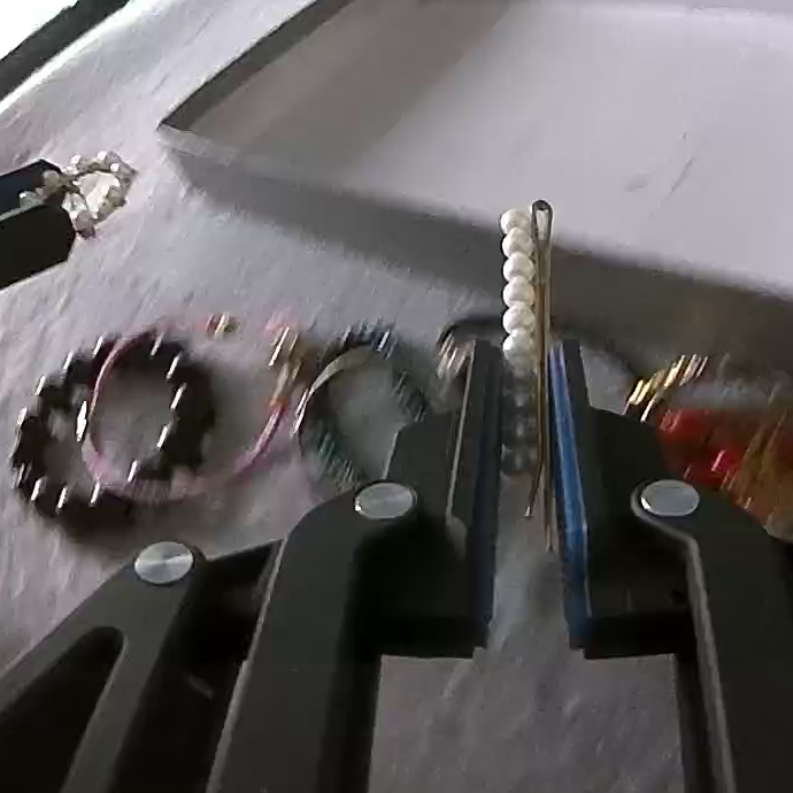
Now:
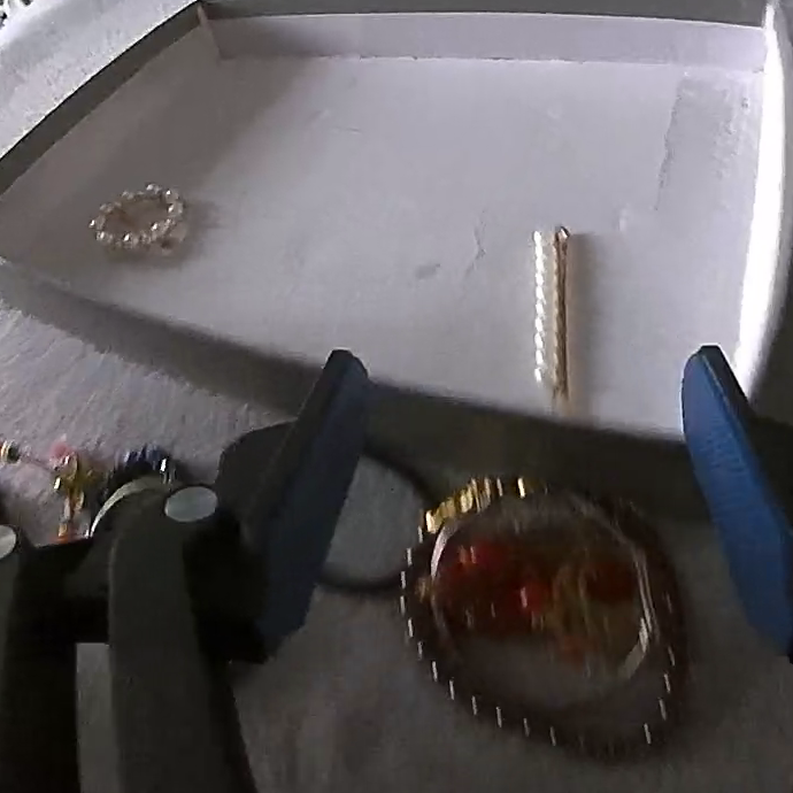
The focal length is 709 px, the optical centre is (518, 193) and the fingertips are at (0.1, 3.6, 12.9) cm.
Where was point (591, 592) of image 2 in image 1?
[778, 460]
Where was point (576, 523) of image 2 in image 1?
[770, 396]
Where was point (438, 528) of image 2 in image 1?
[643, 398]
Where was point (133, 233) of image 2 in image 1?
[355, 141]
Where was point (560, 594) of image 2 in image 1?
[749, 459]
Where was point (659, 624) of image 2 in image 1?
out of view
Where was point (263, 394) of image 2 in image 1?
[482, 282]
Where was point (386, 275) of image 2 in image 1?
[599, 186]
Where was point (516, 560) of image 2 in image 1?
[712, 428]
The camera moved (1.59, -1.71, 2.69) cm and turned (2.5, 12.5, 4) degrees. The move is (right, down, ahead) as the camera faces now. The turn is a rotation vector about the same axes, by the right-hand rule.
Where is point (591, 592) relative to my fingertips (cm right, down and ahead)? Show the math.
In image 1: (778, 460)
Lens distortion: too large to triangulate
Depth by eye ≈ 12.5 cm
Right of the camera ≈ 1.5 cm
Down from the camera ≈ 8.0 cm
Offset = (right, down, depth) − fingertips = (1.5, 8.0, 12.5) − (0.1, 3.6, 12.9) = (1.4, 4.4, -0.4) cm
Between the fingers? no
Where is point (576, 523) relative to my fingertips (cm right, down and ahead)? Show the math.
In image 1: (770, 396)
Lens distortion: too large to triangulate
Depth by eye ≈ 13.6 cm
Right of the camera ≈ 1.2 cm
Down from the camera ≈ 6.9 cm
Offset = (right, down, depth) − fingertips = (1.2, 6.9, 13.6) − (0.1, 3.6, 12.9) = (1.1, 3.3, 0.7) cm
Between the fingers? no
